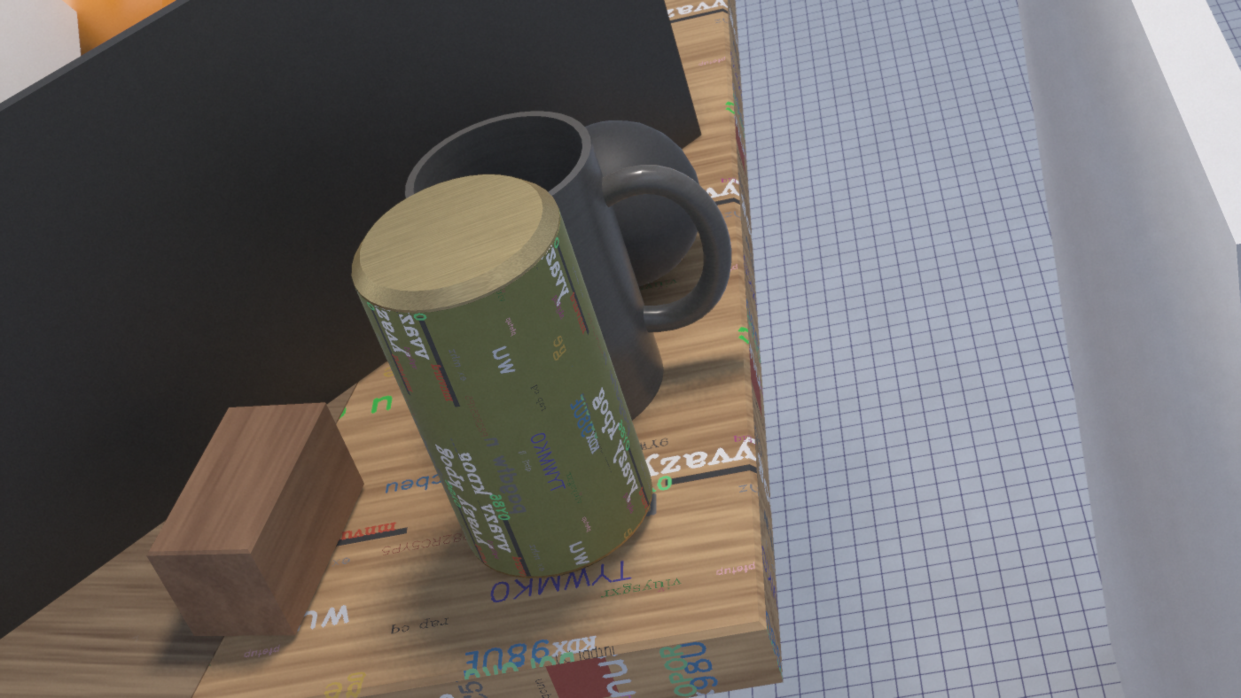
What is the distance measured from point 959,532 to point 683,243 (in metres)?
0.823

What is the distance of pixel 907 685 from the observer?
1348 mm

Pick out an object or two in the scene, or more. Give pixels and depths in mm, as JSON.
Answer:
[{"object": "block", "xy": [258, 521], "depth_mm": 596}]

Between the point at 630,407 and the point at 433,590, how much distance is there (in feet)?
0.320

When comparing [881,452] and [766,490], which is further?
[881,452]

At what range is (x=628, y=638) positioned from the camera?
0.572m

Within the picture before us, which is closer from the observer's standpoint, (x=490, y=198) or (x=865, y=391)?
(x=490, y=198)

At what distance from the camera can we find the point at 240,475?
618 mm

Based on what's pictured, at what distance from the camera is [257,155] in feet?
2.133

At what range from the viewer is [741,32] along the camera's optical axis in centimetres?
216.9

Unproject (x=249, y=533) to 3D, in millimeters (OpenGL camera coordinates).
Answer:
(-120, -60, -592)

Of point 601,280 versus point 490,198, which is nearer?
point 490,198

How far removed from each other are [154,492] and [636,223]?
7.99 inches

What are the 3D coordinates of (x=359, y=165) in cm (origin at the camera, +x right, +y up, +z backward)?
(-9.7, 6.8, -68.0)

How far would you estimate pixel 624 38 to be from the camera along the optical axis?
0.742 metres

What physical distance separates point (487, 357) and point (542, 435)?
0.036 meters

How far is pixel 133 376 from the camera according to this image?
0.648 meters

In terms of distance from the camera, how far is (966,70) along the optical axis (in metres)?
1.975
